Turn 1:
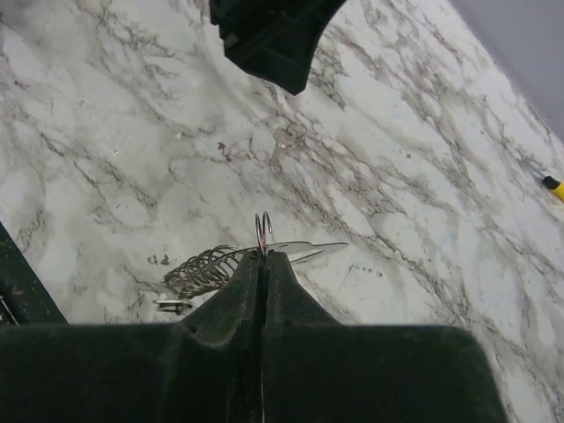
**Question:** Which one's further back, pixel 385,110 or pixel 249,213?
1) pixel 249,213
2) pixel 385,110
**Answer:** 2

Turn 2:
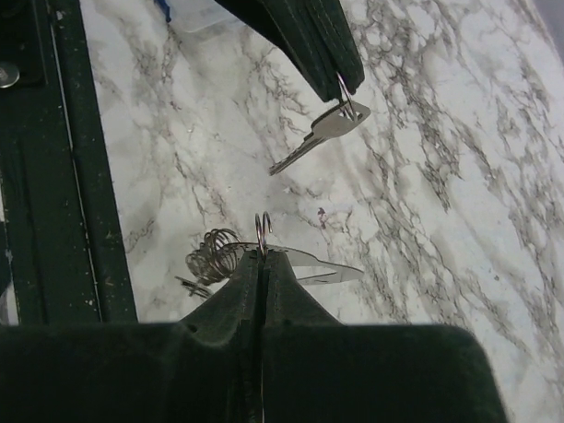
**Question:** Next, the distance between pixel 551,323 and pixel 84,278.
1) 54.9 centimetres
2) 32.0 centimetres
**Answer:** 1

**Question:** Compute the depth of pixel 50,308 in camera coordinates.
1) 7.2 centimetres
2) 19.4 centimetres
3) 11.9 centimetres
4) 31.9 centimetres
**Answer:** 4

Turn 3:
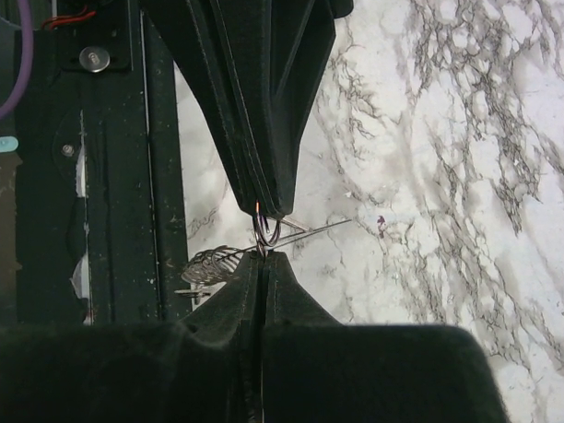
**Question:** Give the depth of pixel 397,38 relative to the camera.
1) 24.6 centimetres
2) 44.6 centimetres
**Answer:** 2

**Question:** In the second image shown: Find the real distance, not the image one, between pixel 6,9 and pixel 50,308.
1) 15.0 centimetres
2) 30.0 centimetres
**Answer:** 2

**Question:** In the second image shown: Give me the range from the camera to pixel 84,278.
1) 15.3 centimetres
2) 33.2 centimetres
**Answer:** 2

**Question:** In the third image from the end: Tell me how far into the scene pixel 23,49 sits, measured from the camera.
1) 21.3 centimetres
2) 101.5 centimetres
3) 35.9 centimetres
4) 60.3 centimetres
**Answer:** 3

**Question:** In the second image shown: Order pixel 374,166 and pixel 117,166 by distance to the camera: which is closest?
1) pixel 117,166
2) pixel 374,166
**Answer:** 1

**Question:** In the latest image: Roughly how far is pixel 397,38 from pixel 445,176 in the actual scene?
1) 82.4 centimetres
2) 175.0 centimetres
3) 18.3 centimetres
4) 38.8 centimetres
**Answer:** 3

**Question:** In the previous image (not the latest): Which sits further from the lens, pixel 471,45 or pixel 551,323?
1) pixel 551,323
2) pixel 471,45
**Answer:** 2

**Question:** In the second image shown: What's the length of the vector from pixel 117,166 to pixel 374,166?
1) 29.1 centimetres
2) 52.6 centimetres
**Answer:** 1

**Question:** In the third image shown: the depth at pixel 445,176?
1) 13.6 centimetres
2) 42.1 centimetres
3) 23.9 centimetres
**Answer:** 2

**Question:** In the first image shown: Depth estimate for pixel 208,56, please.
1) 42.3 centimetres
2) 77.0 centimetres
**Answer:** 1

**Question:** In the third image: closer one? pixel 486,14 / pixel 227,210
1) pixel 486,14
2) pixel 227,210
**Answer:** 2

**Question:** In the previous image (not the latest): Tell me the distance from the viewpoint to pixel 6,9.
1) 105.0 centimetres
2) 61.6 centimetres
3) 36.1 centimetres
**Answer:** 3

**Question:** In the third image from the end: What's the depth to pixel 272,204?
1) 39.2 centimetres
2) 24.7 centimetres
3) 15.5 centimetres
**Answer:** 1

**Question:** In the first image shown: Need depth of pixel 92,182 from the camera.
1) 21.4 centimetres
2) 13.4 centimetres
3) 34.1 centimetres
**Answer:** 3

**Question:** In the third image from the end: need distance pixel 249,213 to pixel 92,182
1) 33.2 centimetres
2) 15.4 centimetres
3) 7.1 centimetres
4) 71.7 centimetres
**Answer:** 2

